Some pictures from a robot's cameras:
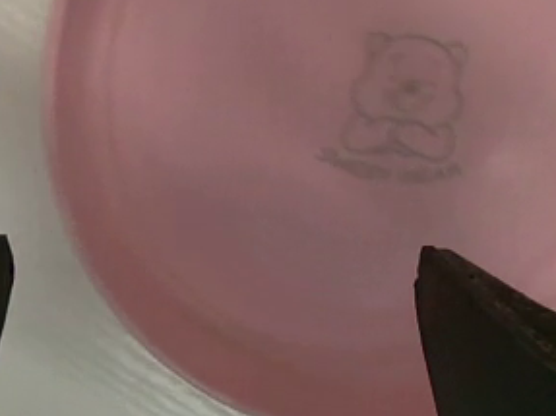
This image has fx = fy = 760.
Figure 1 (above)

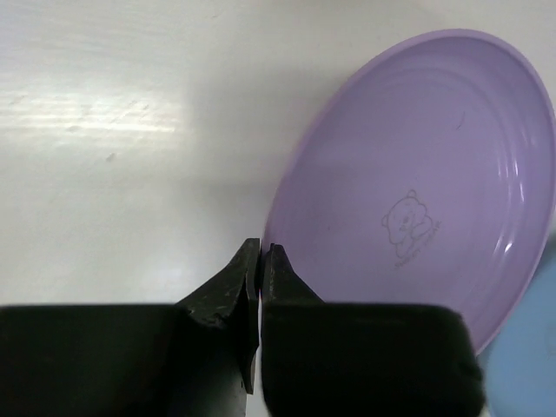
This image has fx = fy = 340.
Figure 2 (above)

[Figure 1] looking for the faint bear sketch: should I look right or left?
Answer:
right
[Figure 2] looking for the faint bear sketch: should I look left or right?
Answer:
right
